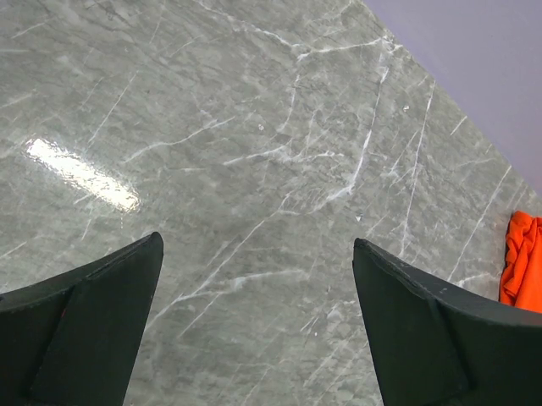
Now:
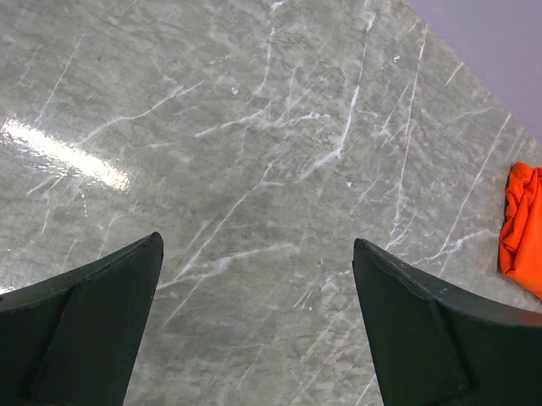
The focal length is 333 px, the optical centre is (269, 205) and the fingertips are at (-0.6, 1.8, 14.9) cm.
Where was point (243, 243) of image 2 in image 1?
[258, 265]
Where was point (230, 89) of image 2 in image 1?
[257, 125]
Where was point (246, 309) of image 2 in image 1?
[256, 329]
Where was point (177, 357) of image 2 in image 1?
[188, 368]
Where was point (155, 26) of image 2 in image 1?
[197, 68]
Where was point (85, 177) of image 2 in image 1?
[124, 192]
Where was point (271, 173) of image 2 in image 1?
[288, 203]
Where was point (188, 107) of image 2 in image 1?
[219, 138]
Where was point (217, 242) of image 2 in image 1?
[234, 262]
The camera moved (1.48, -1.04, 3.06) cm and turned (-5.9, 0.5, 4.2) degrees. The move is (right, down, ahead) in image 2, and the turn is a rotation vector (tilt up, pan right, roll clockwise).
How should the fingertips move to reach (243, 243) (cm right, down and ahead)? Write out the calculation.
Same point in image 1: (258, 265)
Lens distortion: small
Without the rotation = (258, 265) rotated by (5.9, -0.5, -4.2) degrees = (258, 231)
Disparity in x = 258 − 243 = 15 px
Pixels from centre = 258 − 269 = -11 px
Depth = (focal length × move right − pixels from centre × move ahead) ÷ disparity = (333 × 1.48 − (-11) × 3.06) ÷ 15 = (492.84 − (-33.66)) ÷ 15 = 526.5 ÷ 15 = 35.1 cm
Right of the camera = (x − centre x) × depth ÷ focal length = (243 − 269) × 35.1 ÷ 333 = -2.7 cm
Down from the camera = (y − centre y) × depth ÷ focal length = (243 − 205) × 35.1 ÷ 333 = 4.0 cm
Offset = (right, down, depth) − fingertips = (-2.7, 4.0, 35.1) − (-0.6, 1.8, 14.9) = (-2.1, 2.2, 20.2) cm
Would closing now pinch that exact spot? no
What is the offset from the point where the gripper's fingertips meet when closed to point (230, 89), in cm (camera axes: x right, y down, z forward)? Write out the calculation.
Same point in image 1: (257, 125)
Lens distortion: small
Without the rotation = (257, 125) rotated by (5.9, -0.5, -4.2) degrees = (246, 89)
Disparity in x = 246 − 230 = 16 px
Pixels from centre = 246 − 269 = -23 px
Depth = (focal length × move right − pixels from centre × move ahead) ÷ disparity = (333 × 1.48 − (-23) × 3.06) ÷ 16 = (492.84 − (-70.38)) ÷ 16 = 563.22 ÷ 16 = 35.2 cm
Right of the camera = (x − centre x) × depth ÷ focal length = (230 − 269) × 35.2 ÷ 333 = -4.1 cm
Down from the camera = (y − centre y) × depth ÷ focal length = (89 − 205) × 35.2 ÷ 333 = -12.3 cm
Offset = (right, down, depth) − fingertips = (-4.1, -12.3, 35.2) − (-0.6, 1.8, 14.9) = (-3.5, -14.1, 20.3) cm
Would closing now pinch that exact spot? no
